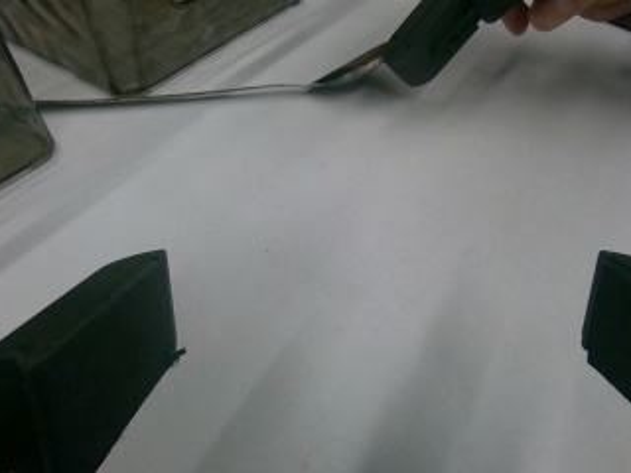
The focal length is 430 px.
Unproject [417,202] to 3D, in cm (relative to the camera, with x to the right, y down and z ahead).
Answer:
(4.3, -1.5, 17.8)

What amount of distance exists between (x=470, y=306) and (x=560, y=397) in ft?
0.128

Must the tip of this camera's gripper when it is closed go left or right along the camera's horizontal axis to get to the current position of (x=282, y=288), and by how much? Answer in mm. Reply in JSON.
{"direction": "left", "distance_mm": 27}

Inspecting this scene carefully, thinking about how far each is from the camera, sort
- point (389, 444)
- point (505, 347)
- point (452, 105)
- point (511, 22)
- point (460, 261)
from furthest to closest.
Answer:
point (452, 105) → point (511, 22) → point (460, 261) → point (505, 347) → point (389, 444)

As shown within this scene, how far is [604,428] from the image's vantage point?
0.126 meters

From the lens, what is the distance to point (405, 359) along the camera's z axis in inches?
5.31

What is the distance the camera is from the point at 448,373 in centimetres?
13.3

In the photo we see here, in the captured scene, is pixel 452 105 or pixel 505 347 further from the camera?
pixel 452 105

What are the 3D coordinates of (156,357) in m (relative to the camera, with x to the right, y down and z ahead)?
(-0.029, 0.023, 0.081)

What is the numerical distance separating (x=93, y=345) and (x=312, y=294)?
0.284ft

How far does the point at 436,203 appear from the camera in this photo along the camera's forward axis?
0.178 meters

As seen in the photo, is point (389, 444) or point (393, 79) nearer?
point (389, 444)

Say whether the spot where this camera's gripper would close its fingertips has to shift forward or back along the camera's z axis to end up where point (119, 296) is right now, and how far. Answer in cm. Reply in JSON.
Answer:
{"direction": "back", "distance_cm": 4.0}

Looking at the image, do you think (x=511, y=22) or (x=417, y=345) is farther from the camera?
(x=511, y=22)

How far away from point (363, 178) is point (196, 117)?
83 mm

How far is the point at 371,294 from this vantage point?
0.487ft

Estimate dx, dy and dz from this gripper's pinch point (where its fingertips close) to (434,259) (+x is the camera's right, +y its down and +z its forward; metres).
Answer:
(0.029, 0.002, 0.048)

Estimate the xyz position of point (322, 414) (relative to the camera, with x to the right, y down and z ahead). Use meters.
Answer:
(0.002, 0.051, 0.123)

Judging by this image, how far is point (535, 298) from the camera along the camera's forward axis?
152 mm

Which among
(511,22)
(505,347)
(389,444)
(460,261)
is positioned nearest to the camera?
(389,444)

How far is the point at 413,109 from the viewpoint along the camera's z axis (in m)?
0.217

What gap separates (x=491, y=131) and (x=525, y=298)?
0.098 meters

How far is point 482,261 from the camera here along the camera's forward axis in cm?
16.1

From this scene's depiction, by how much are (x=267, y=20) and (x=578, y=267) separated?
0.711ft

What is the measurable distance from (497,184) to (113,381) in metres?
0.171

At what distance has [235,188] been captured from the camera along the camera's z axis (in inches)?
6.86

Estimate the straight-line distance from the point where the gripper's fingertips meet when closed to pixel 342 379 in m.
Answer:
0.042
